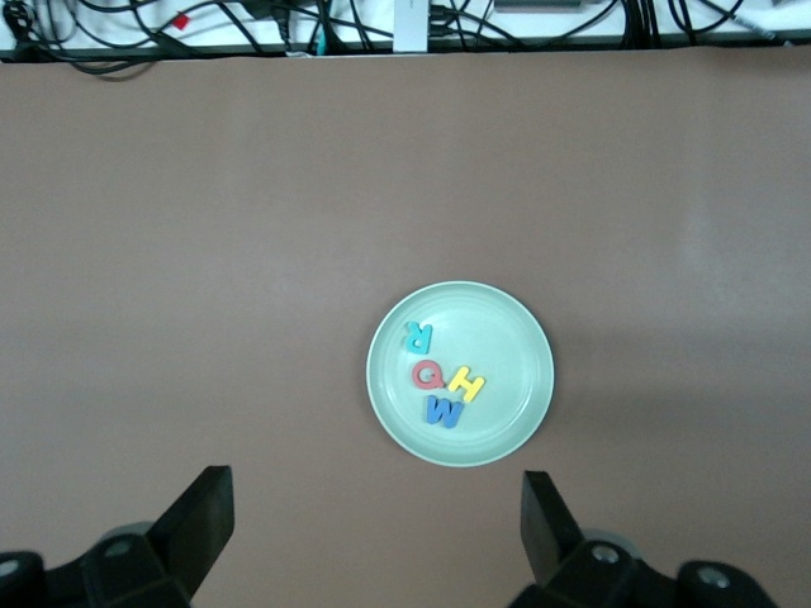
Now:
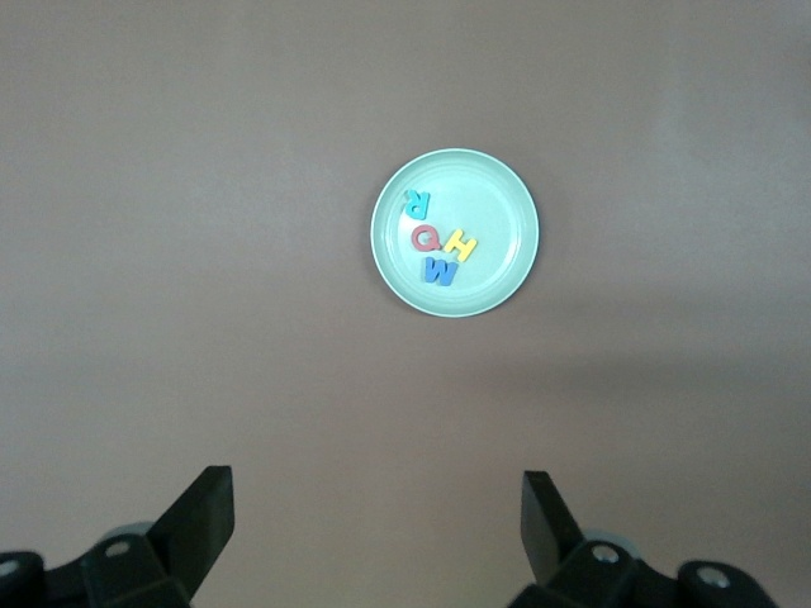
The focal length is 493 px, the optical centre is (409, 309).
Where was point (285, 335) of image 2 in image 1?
[271, 475]
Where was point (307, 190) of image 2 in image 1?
[300, 319]
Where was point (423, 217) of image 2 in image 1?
[426, 351]
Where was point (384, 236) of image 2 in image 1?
[382, 369]
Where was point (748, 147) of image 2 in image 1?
[786, 280]
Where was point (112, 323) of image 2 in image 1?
[84, 456]
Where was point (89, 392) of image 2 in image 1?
[52, 532]
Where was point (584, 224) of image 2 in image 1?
[605, 362]
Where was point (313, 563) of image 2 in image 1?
out of view
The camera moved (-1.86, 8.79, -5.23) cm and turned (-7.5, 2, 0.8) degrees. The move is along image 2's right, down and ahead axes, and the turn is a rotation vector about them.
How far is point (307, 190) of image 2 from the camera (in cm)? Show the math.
Match in image 1: (300, 319)
Lens distortion: small
With the camera's turn undone = (300, 319) rotated by (7.5, -2, -0.8) degrees = (281, 256)
Disparity in y = 256 - 190 = 66 px
Pixels from centre = 256 - 309 = -53 px
Depth = (focal length * move down - pixels from centre * move ahead) / disparity = (493 * 8.79 - (-53) * (-5.23)) / 66 = (4333.47 - 277.19) / 66 = 4056.28 / 66 = 61.5 cm
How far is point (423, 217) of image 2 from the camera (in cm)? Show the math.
Match in image 1: (426, 351)
Lens distortion: small
With the camera's turn undone = (426, 351) rotated by (7.5, -2, -0.8) degrees = (409, 286)
Disparity in y = 286 - 217 = 69 px
Pixels from centre = 286 - 309 = -23 px
Depth = (focal length * move down - pixels from centre * move ahead) / disparity = (493 * 8.79 - (-23) * (-5.23)) / 69 = (4333.47 - 120.29) / 69 = 4213.18 / 69 = 61.1 cm
